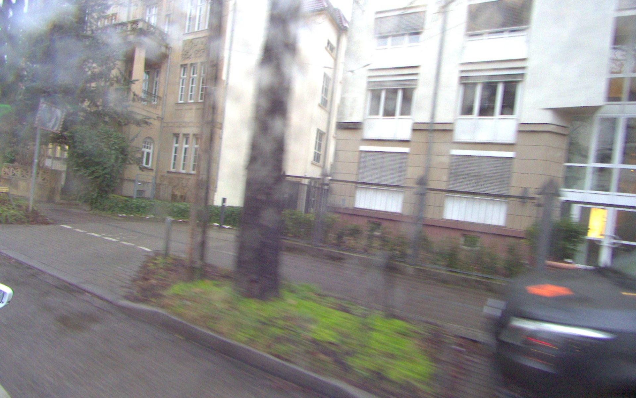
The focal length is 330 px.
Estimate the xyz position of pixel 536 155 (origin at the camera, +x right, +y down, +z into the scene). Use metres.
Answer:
(7.64, -1.78, 11.49)

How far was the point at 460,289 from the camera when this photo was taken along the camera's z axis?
6760 millimetres

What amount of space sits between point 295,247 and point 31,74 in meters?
14.3

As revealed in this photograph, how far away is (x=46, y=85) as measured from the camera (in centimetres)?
1321

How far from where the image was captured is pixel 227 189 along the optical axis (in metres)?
19.5

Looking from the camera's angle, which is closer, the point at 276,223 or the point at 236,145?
the point at 276,223

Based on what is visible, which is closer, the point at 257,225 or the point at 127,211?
the point at 257,225

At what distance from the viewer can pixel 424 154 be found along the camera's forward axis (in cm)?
1320

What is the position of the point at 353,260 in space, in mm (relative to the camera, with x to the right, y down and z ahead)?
(846, 1230, 8018)

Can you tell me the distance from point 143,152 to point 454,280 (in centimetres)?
1891

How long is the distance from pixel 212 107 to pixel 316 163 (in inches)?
731

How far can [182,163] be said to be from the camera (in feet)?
64.0

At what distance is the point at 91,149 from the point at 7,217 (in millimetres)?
4129

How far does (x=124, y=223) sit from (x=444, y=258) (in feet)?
33.2

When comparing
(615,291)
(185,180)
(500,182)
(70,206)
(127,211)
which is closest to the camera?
(615,291)

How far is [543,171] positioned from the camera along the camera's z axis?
11.4 metres

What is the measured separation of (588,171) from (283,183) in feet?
39.4

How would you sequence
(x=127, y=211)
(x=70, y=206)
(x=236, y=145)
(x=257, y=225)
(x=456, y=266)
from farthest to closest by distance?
(x=236, y=145), (x=70, y=206), (x=127, y=211), (x=456, y=266), (x=257, y=225)

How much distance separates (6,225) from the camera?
8.37 meters

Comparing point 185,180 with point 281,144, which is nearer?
point 281,144

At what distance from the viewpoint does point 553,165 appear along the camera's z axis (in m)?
11.4

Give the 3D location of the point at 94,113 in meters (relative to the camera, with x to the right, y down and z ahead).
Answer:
(-11.77, -4.76, 17.13)

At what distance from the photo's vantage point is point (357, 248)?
988 cm
